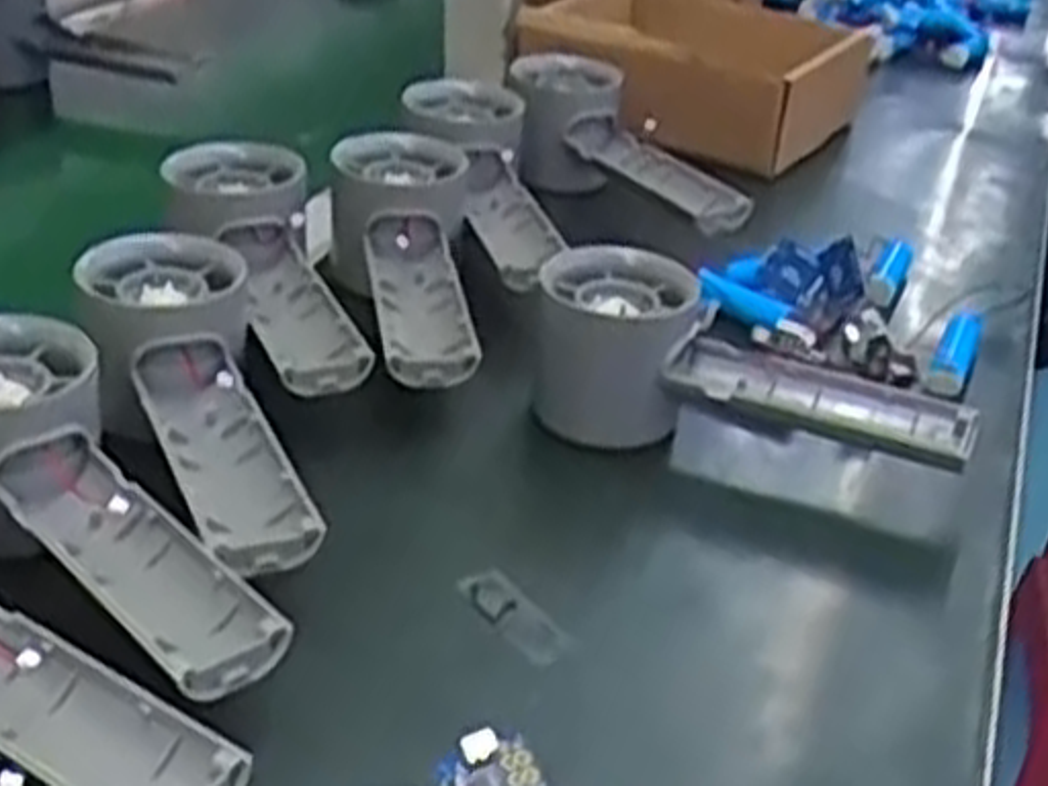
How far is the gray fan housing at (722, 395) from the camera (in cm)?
52.5
